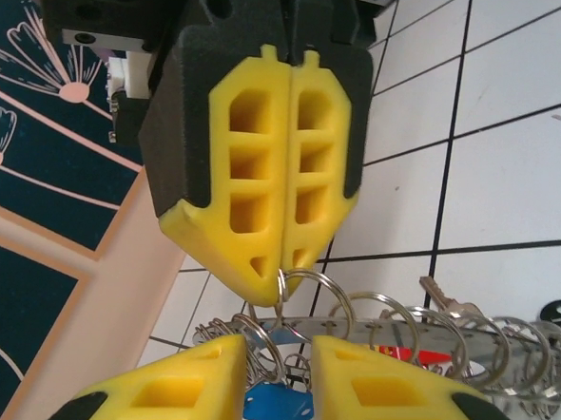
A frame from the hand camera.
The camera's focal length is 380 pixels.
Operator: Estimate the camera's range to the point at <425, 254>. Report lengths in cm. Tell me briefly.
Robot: Somewhere near 25.9 centimetres.
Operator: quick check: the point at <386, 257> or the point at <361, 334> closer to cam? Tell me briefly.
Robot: the point at <361, 334>
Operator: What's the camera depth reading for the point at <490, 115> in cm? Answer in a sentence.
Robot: It's about 28.1 centimetres away.
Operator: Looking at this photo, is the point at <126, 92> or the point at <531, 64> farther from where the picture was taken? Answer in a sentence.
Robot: I think the point at <531, 64>.
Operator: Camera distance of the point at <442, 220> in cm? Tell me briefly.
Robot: About 26.3 centimetres from the camera.
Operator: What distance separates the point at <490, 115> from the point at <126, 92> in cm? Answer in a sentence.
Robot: I'd say 25.2 centimetres.
